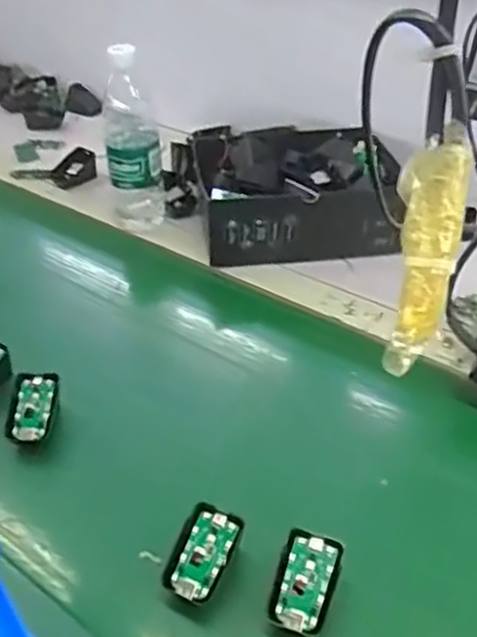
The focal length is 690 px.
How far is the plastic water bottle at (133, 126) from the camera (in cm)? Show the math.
Edge pixels: (122, 43), (141, 231)
Real span ≈ 23.4 cm
Apparent span = √((141 − 122)² + (231 − 43)²) = 189 px
Depth = focal length × real span / apparent span = 690 × 23.4 / 189 = 85.4 cm
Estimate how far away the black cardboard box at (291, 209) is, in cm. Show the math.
Edge pixels: (203, 197), (398, 197)
Real span ≈ 24.4 cm
Apparent span = 398 − 203 = 195 px
Depth = focal length × real span / apparent span = 690 × 24.4 / 195 = 86.3 cm
